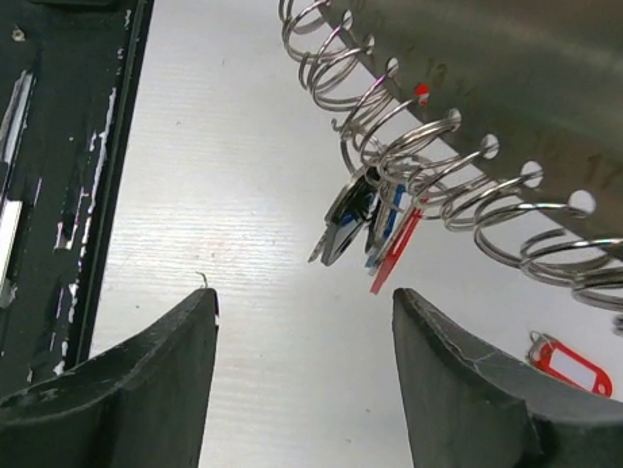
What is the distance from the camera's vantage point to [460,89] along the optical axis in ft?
0.31

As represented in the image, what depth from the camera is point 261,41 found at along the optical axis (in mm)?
396

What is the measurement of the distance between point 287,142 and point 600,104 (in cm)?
30.4

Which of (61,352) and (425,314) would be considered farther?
(61,352)

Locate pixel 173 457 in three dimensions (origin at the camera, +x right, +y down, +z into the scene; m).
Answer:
(-0.026, 0.043, 0.100)

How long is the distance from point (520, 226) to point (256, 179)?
0.595 ft

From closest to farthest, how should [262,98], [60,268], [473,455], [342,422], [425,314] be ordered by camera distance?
[473,455] → [425,314] → [342,422] → [60,268] → [262,98]

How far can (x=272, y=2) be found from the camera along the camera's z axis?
408mm

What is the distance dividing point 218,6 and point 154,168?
142 millimetres

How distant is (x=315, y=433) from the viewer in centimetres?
31.0

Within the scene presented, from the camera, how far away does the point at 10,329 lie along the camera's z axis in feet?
1.06

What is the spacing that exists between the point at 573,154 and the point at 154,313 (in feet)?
0.96

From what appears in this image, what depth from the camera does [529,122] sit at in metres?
0.08

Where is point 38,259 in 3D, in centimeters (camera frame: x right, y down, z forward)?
(-17.6, 1.6, 33.8)

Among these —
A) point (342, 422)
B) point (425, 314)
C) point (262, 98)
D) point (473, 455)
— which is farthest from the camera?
point (262, 98)

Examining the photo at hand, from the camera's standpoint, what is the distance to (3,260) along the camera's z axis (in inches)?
13.23

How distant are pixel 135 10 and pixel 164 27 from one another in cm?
2.7

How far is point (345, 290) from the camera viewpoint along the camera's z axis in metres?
0.34

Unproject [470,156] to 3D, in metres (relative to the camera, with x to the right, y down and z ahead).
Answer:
(0.029, -0.014, 0.095)

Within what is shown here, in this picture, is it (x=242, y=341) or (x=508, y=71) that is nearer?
(x=508, y=71)

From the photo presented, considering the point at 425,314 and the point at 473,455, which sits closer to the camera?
the point at 473,455

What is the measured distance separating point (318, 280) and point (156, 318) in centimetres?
10.5

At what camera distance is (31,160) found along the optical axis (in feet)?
1.18
